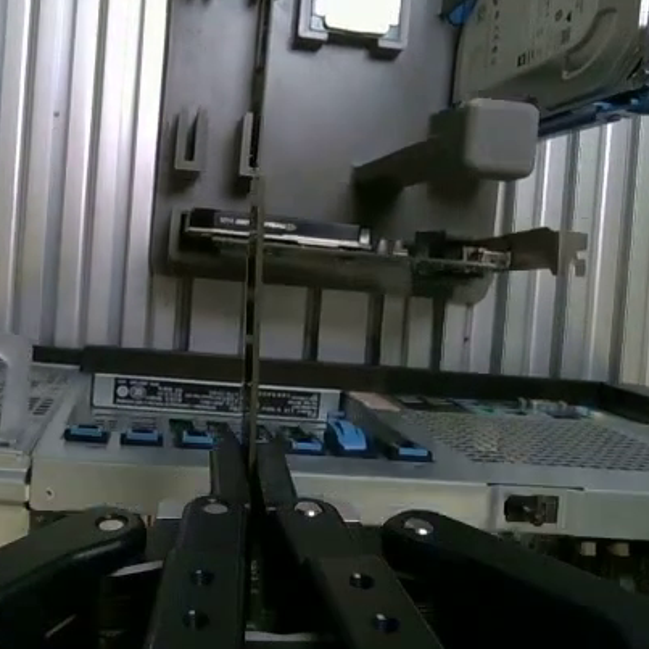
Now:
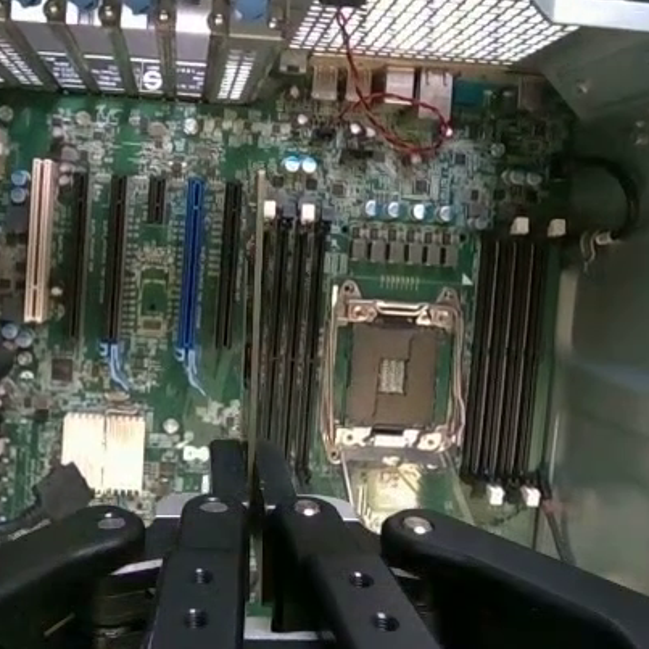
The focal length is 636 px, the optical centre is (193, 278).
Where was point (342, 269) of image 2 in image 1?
hidden
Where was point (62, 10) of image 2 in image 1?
hidden
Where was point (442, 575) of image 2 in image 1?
on the gripper
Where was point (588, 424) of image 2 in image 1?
out of view
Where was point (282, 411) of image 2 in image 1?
out of view
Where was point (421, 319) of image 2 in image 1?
hidden
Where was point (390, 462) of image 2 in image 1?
out of view
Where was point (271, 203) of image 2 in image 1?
hidden
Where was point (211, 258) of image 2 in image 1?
hidden
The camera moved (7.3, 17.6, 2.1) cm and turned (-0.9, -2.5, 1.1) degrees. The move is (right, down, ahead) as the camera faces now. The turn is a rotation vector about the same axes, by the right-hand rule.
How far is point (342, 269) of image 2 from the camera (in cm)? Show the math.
In image 1: hidden, so can't triangulate
Depth ≈ 35.3 cm
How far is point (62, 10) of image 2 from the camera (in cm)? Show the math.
In image 1: hidden, so can't triangulate
Depth ≈ 23.3 cm
